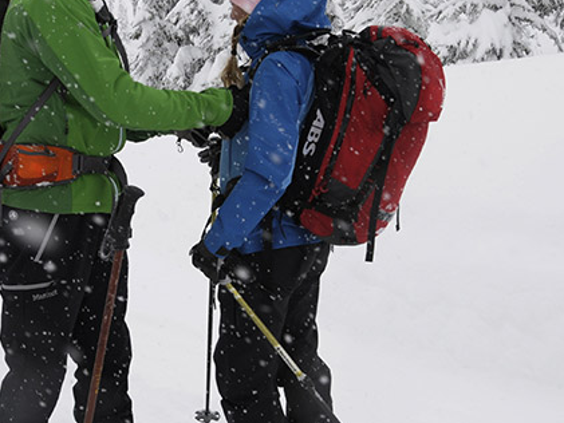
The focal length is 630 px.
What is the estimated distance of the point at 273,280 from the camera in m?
3.41

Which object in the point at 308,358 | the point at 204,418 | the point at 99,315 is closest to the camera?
the point at 99,315

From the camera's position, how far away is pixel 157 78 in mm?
19042

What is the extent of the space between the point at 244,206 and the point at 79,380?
4.45 feet

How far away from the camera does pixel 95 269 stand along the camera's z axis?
3.18m

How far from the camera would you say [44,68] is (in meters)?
2.76

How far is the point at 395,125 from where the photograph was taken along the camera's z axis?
3195mm

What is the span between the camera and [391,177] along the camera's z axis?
3.33 m

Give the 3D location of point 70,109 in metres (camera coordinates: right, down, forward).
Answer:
(-1.00, -0.49, 2.88)

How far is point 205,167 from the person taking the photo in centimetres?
1009

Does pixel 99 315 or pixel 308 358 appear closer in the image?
pixel 99 315

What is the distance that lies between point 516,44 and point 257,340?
2095 centimetres

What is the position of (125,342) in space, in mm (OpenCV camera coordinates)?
(-853, 715, 3360)

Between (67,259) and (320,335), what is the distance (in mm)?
4460

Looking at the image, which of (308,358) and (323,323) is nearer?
(308,358)

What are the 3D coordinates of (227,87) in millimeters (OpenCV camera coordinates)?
(-299, -667, 3397)

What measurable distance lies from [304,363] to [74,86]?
6.91 feet

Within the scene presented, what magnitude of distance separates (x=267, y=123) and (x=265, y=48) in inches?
19.6

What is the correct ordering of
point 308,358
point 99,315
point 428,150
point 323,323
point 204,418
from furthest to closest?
1. point 428,150
2. point 323,323
3. point 204,418
4. point 308,358
5. point 99,315

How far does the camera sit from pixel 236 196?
10.3ft

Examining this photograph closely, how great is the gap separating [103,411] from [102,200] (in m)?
1.16

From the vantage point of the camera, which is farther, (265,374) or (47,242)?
(265,374)

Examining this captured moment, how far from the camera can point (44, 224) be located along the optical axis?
2.89 meters
